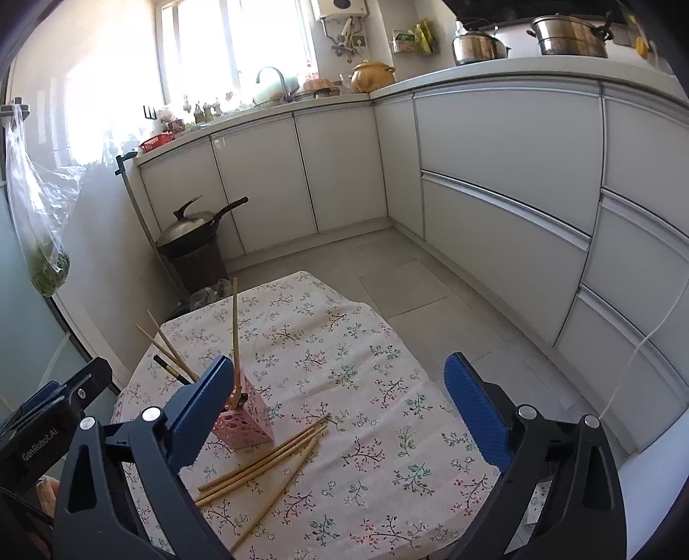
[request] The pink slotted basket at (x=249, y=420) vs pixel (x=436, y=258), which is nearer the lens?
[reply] The pink slotted basket at (x=249, y=420)
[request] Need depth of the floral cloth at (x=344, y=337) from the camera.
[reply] 498 mm
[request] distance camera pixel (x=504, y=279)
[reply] 702 mm
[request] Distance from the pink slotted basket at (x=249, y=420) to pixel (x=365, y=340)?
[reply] 253 mm
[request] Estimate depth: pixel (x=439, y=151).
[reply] 802 mm
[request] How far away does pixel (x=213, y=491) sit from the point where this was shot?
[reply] 257 mm
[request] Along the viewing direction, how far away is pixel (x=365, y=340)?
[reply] 476 mm
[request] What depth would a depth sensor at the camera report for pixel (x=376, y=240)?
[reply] 1427 mm
